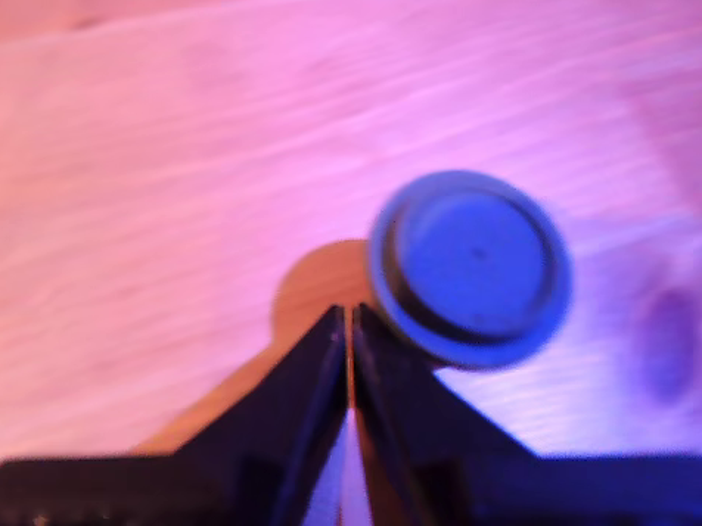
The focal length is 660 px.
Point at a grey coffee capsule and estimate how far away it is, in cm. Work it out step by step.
Location: (474, 265)
Edge pixels: (381, 211), (557, 328)
Apparent size = sqrt((557 - 381)^2 + (328 - 211)^2) = 211 px
Actual size: about 3.7 cm
Distance = focal length * actual size / apparent size = 660 * 3.7 / 211 = 11.6 cm
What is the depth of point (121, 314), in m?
0.152
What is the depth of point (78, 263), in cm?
15.6
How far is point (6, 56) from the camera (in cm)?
17.6
